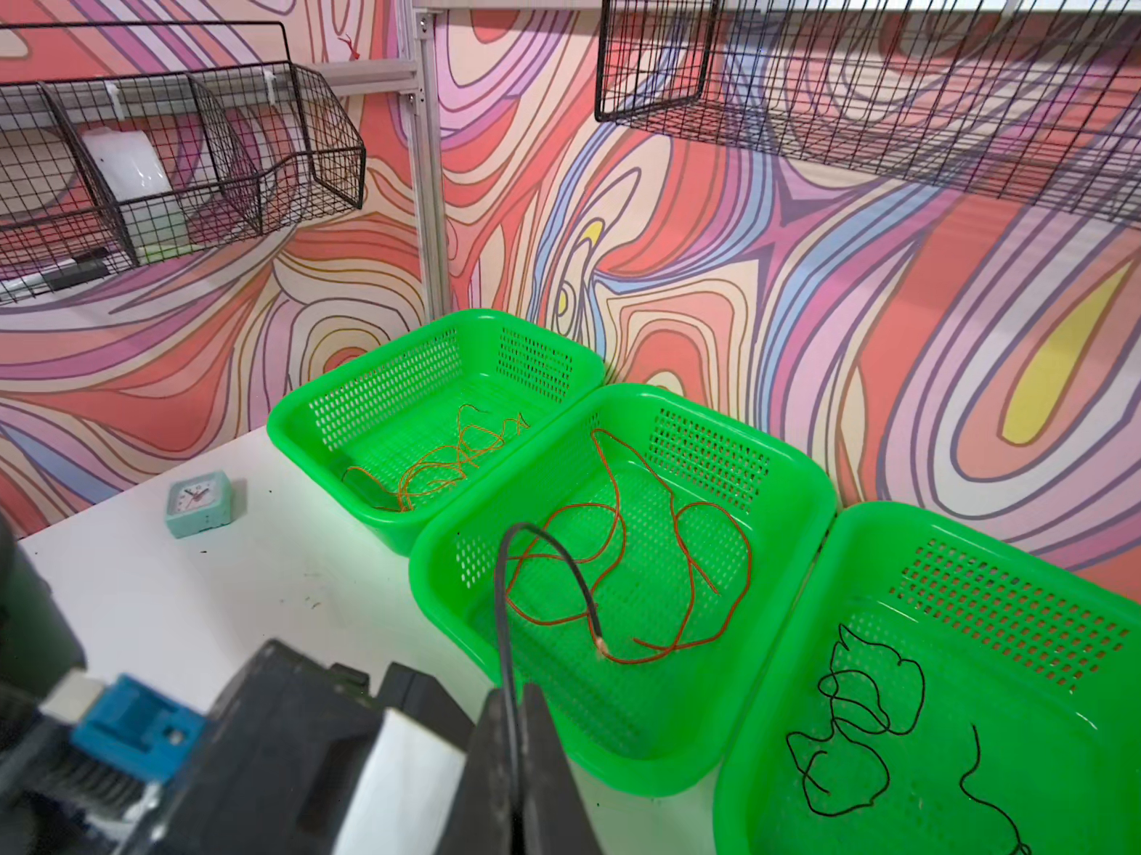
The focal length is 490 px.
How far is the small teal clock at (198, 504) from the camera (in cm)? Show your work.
Physical size ≈ 6.3 cm
Edge pixels: (191, 478), (205, 530)
Size in the image = √((205 − 191)² + (530 − 478)²) = 54 px
Distance from the camera = focal length × physical size / size in the image = 490 × 6.3 / 54 = 57.2 cm
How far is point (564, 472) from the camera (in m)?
0.556
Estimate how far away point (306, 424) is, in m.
0.586
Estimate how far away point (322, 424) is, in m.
0.611
